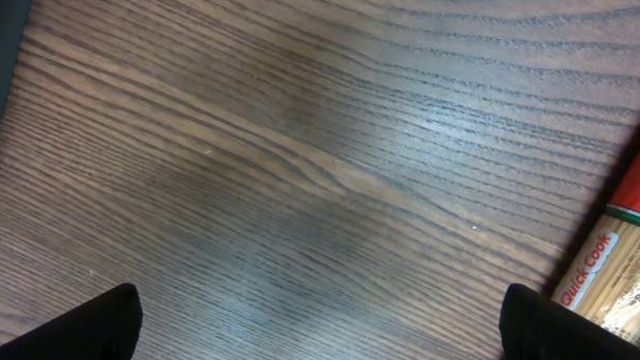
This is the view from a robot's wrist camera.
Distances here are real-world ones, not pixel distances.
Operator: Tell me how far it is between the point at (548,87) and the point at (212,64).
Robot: Looks like 0.168 m.
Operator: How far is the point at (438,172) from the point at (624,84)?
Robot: About 0.096 m apart.
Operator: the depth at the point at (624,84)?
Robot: Roughly 0.165 m from the viewpoint.
